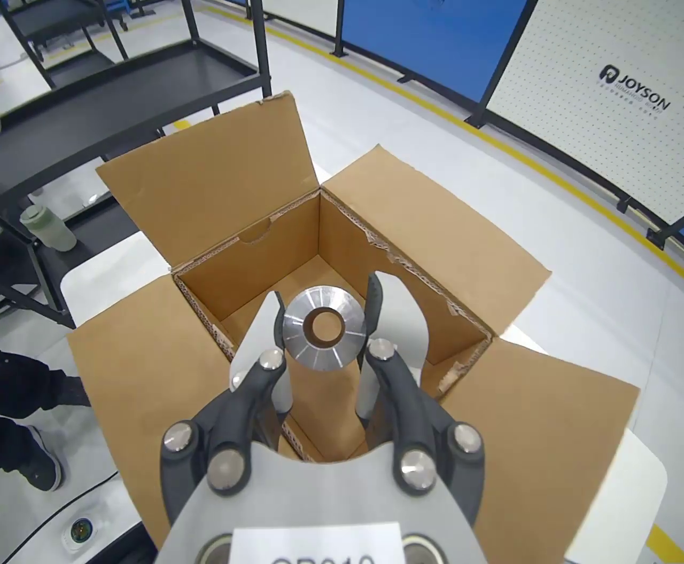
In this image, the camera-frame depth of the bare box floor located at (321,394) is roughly 38.5 centimetres.
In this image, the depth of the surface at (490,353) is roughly 27.3 centimetres.
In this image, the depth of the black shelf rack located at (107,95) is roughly 56.4 centimetres.
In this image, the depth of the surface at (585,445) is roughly 19.7 centimetres.
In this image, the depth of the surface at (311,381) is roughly 39.3 centimetres.
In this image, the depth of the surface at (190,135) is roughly 26.0 centimetres.
